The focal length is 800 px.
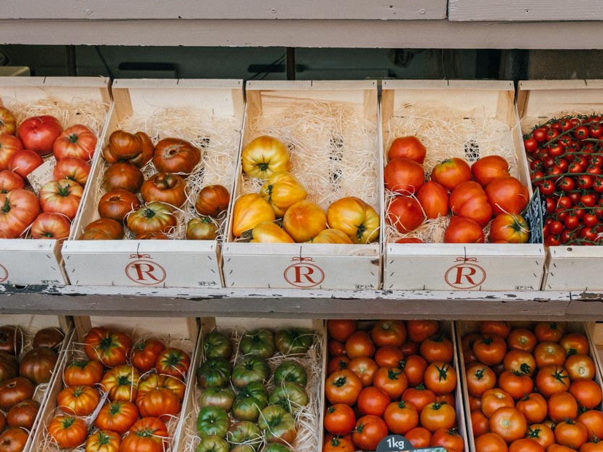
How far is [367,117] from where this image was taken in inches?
118

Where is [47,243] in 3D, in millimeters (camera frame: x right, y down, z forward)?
(-786, 51, 2511)

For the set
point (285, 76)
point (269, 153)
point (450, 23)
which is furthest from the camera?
point (285, 76)

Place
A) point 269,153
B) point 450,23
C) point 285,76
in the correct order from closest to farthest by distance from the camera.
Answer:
1. point 450,23
2. point 269,153
3. point 285,76

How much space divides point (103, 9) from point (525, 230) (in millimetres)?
1459

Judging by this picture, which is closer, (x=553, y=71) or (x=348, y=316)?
(x=348, y=316)

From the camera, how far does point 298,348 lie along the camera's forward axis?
10.2ft

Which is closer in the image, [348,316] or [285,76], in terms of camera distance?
[348,316]

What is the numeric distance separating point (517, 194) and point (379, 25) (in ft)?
2.47

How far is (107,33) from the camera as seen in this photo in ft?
7.84

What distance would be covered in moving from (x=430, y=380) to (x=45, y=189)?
1.52m

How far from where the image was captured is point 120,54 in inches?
146

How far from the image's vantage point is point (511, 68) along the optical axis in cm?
329

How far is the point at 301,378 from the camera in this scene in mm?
2999

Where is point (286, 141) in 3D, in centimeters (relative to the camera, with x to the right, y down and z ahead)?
(-6, -31, 293)

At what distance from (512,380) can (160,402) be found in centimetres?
127

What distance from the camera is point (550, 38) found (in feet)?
7.57

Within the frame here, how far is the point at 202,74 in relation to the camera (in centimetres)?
374

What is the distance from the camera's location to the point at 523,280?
2.47m

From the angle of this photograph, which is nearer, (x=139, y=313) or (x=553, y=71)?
(x=139, y=313)

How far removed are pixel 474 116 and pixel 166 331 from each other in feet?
4.88

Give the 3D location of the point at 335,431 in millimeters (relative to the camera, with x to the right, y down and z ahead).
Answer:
(120, 707, 2822)

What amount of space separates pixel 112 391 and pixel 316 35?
156cm
